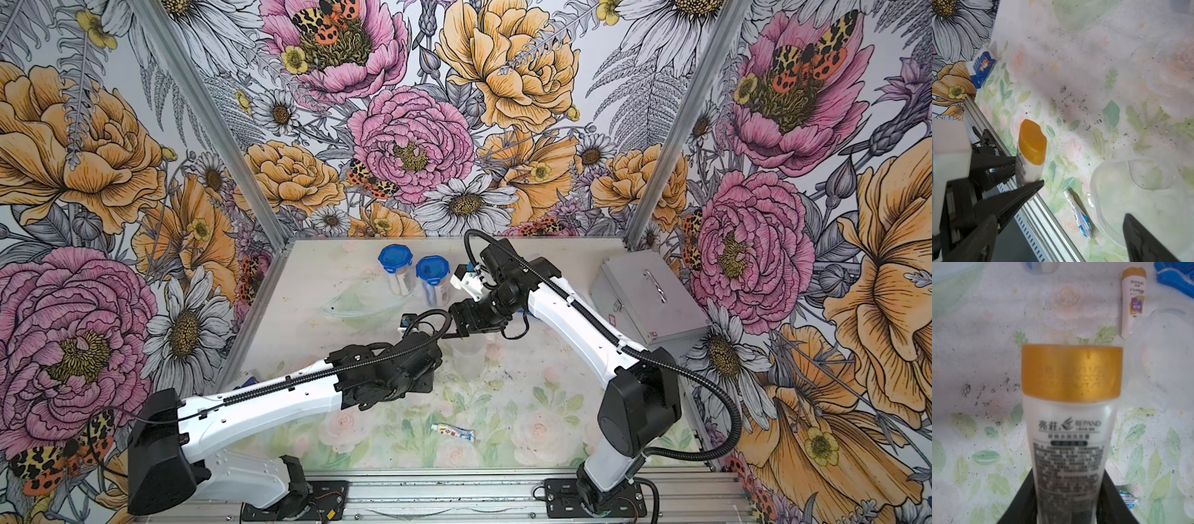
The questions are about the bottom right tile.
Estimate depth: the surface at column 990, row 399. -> Roughly 22.1 centimetres from the viewpoint.
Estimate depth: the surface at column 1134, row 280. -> Roughly 24.4 centimetres from the viewpoint.
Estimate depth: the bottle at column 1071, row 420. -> Roughly 5.7 centimetres from the viewpoint.
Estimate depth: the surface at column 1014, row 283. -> Roughly 24.3 centimetres from the viewpoint.
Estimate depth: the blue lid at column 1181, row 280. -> Roughly 26.7 centimetres from the viewpoint.
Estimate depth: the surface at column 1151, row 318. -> Roughly 26.7 centimetres from the viewpoint.
